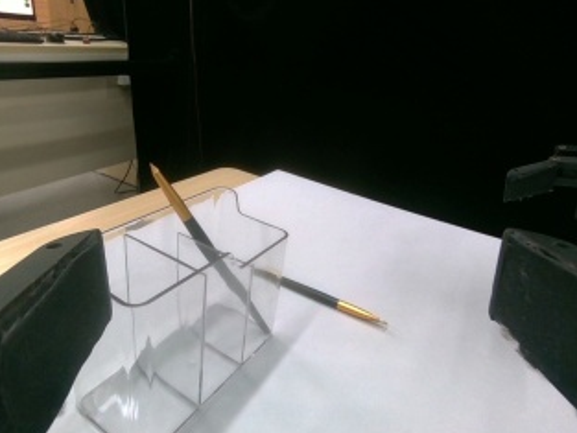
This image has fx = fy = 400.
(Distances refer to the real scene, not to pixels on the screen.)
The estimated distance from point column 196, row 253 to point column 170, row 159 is 1.282 m.
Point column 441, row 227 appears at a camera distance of 0.510 m.
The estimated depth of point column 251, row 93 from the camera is 1.320 m.
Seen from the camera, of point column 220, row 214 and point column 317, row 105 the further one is point column 317, row 105.
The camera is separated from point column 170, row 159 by 1.451 m.
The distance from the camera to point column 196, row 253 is 0.249 m.
